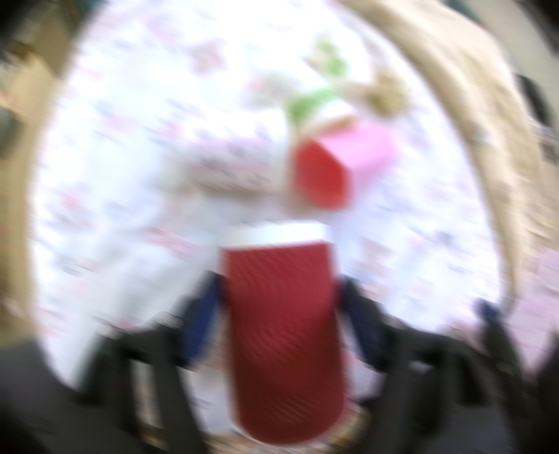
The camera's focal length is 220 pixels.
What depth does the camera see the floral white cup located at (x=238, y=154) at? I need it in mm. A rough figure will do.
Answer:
131 mm
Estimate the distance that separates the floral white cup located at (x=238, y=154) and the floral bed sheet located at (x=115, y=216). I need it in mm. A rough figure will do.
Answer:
127 mm
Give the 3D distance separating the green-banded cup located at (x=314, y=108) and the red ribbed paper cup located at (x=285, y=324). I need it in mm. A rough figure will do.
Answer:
149 mm
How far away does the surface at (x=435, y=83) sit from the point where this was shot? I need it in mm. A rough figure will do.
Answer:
258 mm
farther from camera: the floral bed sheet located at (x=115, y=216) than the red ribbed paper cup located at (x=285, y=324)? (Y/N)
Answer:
Y
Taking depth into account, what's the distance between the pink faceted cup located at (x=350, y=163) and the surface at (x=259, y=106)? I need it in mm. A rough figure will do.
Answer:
116 mm
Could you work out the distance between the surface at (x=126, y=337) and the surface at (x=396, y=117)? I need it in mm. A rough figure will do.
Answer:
360 mm
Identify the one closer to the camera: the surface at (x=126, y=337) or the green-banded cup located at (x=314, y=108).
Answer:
The surface at (x=126, y=337)
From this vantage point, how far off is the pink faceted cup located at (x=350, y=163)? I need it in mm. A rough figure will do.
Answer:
147 mm
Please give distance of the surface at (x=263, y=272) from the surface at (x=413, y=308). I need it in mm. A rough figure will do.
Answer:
240 mm
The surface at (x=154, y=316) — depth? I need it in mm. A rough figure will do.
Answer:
151 mm
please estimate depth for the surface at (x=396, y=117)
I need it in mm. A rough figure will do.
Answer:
251 mm
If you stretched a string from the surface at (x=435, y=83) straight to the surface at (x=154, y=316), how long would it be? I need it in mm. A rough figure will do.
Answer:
538 mm
